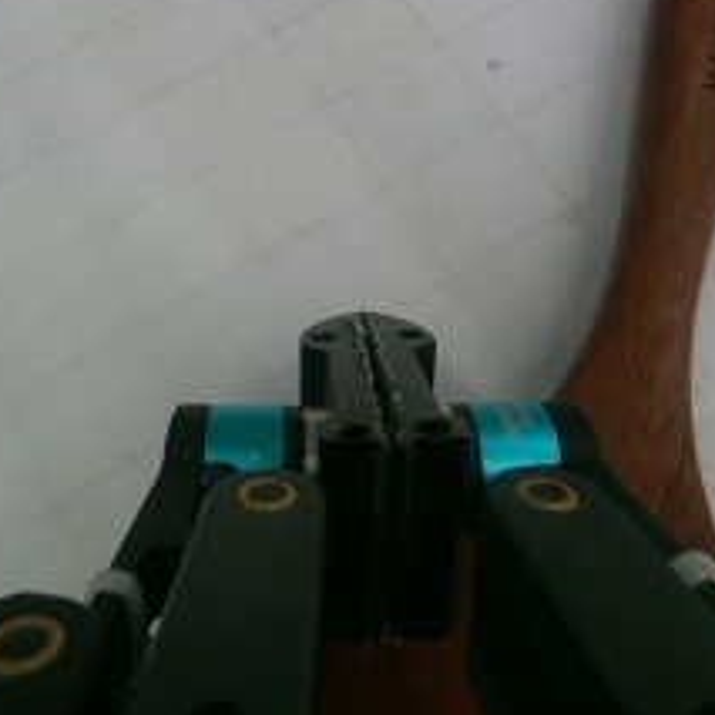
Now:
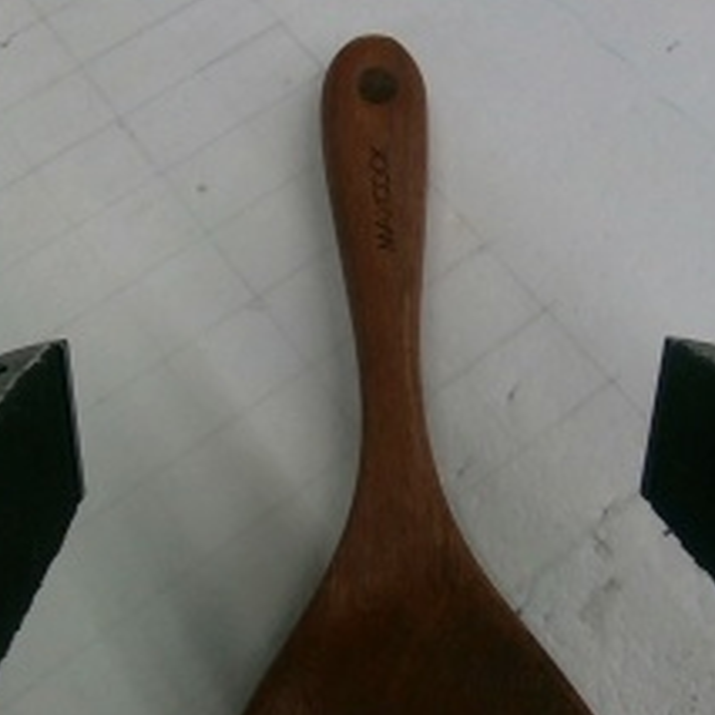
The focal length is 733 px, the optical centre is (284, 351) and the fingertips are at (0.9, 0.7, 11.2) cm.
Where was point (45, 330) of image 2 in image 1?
[291, 230]
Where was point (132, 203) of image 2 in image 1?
[402, 77]
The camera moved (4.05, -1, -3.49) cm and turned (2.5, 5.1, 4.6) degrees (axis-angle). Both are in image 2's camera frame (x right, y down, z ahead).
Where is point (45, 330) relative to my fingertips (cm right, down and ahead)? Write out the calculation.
Same point in image 1: (291, 230)
Lens distortion: small
Without the rotation = (291, 230) rotated by (-2.5, -5.1, -4.6) degrees = (217, 265)
Disparity in x = 217 - 45 = 172 px
Pixels from centre = 217 - 284 = -67 px
Depth = (focal length * move right - pixels from centre * move ahead) / disparity = (733 * 4.05 - (-67) * (-3.49)) / 172 = (2968.65 - 233.83) / 172 = 2734.82 / 172 = 15.9 cm
Right of the camera = (x - centre x) * depth / focal length = (45 - 284) * 15.9 / 733 = -5.2 cm
Down from the camera = (y - centre y) * depth / focal length = (330 - 351) * 15.9 / 733 = -0.5 cm
Offset = (right, down, depth) - fingertips = (-5.2, -0.5, 15.9) - (0.9, 0.7, 11.2) = (-6.1, -1.2, 4.7) cm
Between the fingers? no
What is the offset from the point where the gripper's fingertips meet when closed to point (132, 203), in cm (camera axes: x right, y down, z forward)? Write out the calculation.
Same point in image 1: (402, 77)
Lens distortion: small
Without the rotation = (402, 77) rotated by (-2.5, -5.1, -4.6) degrees = (314, 109)
Disparity in x = 314 - 132 = 182 px
Pixels from centre = 314 - 284 = 30 px
Depth = (focal length * move right - pixels from centre * move ahead) / disparity = (733 * 4.05 - 30 * (-3.49)) / 182 = (2968.65 - (-104.7)) / 182 = 3073.35 / 182 = 16.9 cm
Right of the camera = (x - centre x) * depth / focal length = (132 - 284) * 16.9 / 733 = -3.5 cm
Down from the camera = (y - centre y) * depth / focal length = (203 - 351) * 16.9 / 733 = -3.4 cm
Offset = (right, down, depth) - fingertips = (-3.5, -3.4, 16.9) - (0.9, 0.7, 11.2) = (-4.4, -4.1, 5.7) cm
Between the fingers? no
